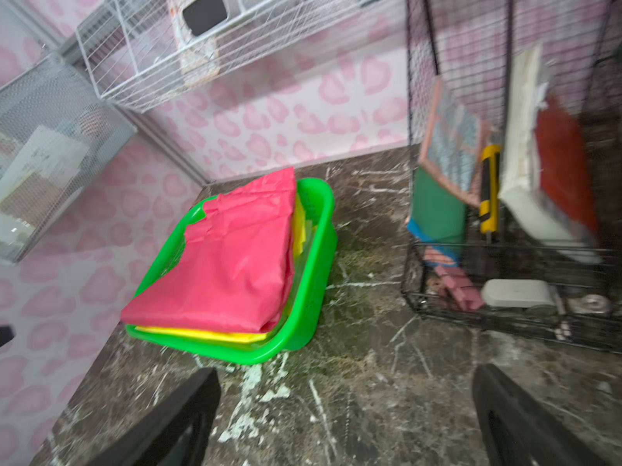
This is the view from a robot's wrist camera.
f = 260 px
### Which lies nearer to the arm's fingertips, the green basket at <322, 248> or the fabric at <224, 292>?
Options: the green basket | the fabric
the green basket

